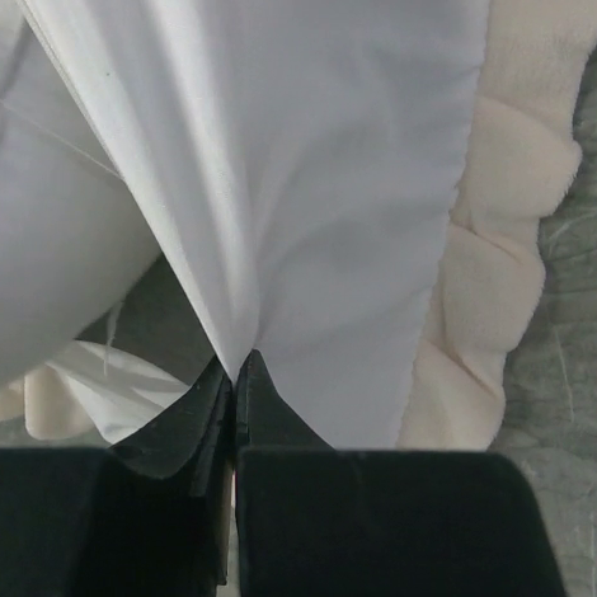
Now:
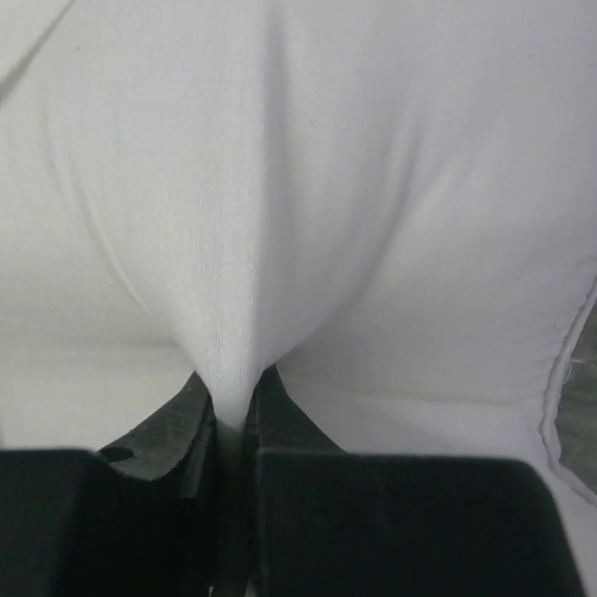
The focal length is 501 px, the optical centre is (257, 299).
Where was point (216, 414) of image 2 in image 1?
on the gripper
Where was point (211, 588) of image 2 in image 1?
on the gripper
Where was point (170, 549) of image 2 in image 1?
on the gripper
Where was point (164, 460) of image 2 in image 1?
on the gripper
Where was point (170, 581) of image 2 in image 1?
on the gripper
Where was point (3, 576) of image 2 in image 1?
on the gripper
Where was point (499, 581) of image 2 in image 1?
on the gripper
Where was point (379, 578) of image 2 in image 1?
on the gripper
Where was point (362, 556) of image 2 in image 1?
on the gripper
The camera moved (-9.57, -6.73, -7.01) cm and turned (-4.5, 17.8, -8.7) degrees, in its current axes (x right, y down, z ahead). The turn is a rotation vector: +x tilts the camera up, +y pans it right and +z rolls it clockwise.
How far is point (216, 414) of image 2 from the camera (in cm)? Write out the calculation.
In image 1: it moves with the camera, so can't triangulate
Estimated depth ≈ 9.6 cm
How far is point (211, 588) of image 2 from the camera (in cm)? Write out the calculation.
In image 1: it moves with the camera, so can't triangulate
Estimated depth ≈ 8.5 cm
